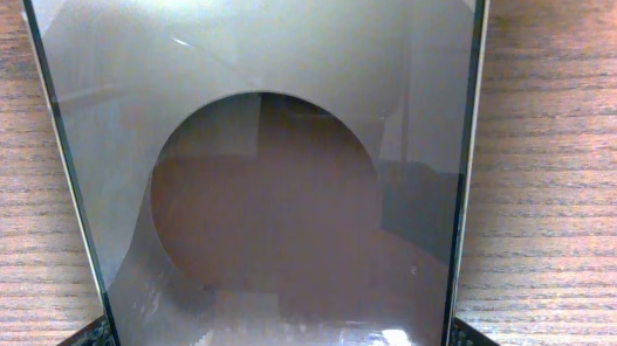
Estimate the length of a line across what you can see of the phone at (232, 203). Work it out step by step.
Physical span ≈ 8.8 cm
Opposite edges: (74, 203), (465, 203)
Span in the image = 465 − 74 = 391 px
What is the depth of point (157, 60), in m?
0.07
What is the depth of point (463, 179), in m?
0.08
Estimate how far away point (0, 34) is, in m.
0.07
